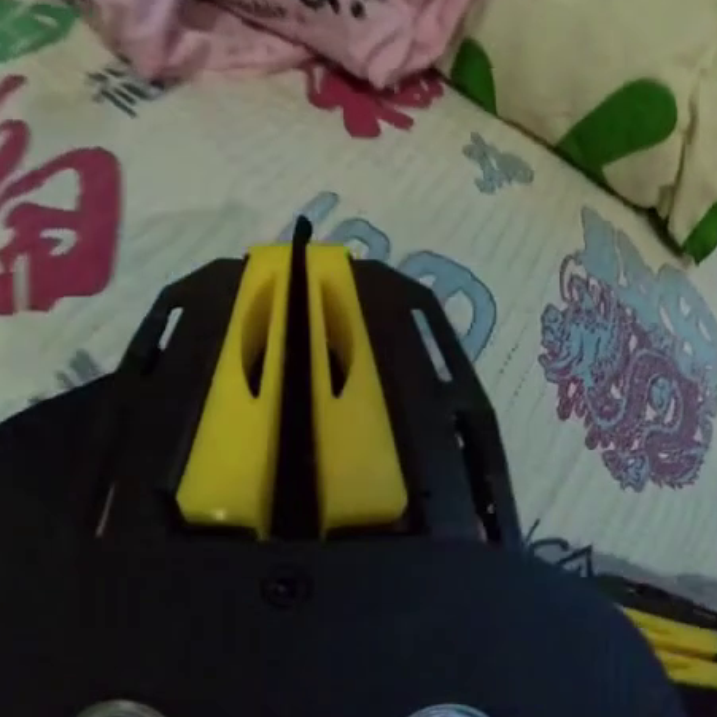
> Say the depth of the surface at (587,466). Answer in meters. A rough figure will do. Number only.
0.35
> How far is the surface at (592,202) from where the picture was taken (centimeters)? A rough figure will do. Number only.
44
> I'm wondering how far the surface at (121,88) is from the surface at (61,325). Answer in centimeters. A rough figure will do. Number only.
25
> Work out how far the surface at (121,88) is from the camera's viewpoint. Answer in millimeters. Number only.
340
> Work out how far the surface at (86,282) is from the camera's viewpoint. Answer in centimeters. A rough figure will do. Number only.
29
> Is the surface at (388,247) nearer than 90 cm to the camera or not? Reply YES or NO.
YES
